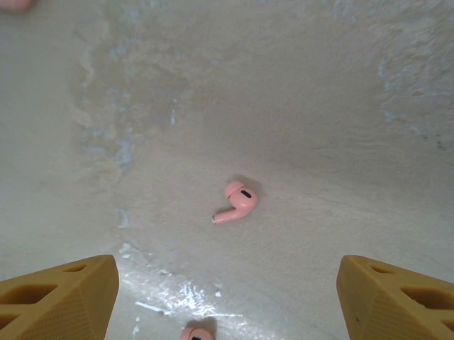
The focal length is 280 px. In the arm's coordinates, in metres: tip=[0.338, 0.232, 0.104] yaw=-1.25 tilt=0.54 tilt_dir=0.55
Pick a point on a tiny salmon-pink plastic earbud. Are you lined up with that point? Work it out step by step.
Tiny salmon-pink plastic earbud: pixel (243, 198)
Going straight down, the gripper lands at: (247, 228)
Offset right in the image ≈ -0.001 m
Offset up in the image ≈ 0.019 m
Image right, in the arm's axes = (cos(yaw), sin(yaw)) = (cos(-1.25), sin(-1.25)) = (0.315, -0.949)
Image up, in the arm's axes = (-sin(yaw), cos(yaw)) = (0.949, 0.315)
Move = offset right * image right + offset up * image up = -0.001 * (0.315, -0.949) + 0.019 * (0.949, 0.315) = (0.018, 0.007) m
Target = tip + move = (0.338, 0.232) + (0.018, 0.007) = (0.356, 0.239) m
Length of the move = sqrt(0.018^2 + 0.007^2) = 0.019 m
Lined up (within 0.02 m)? 0.019 < 0.02, so yes
